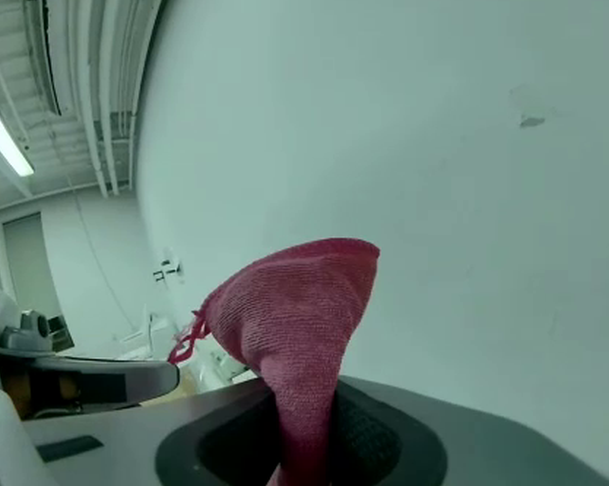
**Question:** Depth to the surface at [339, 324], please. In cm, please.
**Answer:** The camera is 9.1 centimetres from the surface at [339, 324].

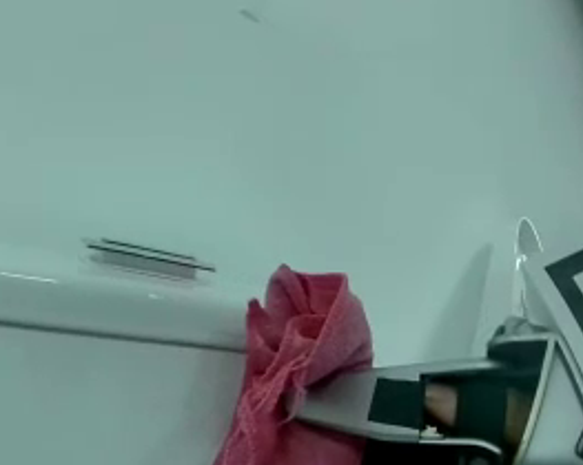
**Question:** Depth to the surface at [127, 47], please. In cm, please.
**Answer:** The camera is 33.8 centimetres from the surface at [127, 47].

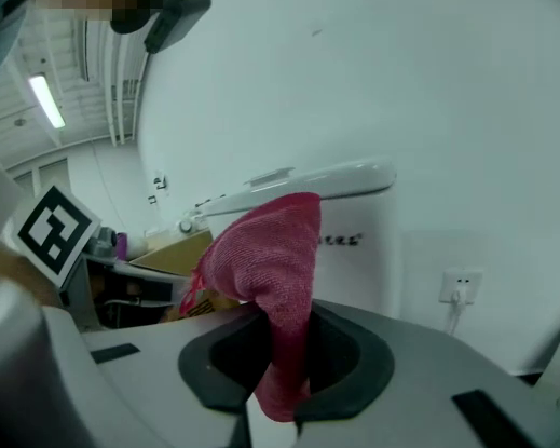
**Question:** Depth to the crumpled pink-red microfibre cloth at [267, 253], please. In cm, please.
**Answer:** The camera is 9.3 centimetres from the crumpled pink-red microfibre cloth at [267, 253].

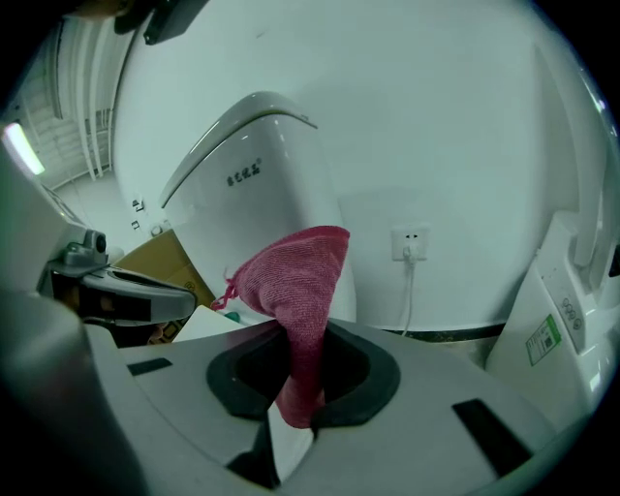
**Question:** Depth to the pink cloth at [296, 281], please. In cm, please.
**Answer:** The camera is 9.4 centimetres from the pink cloth at [296, 281].

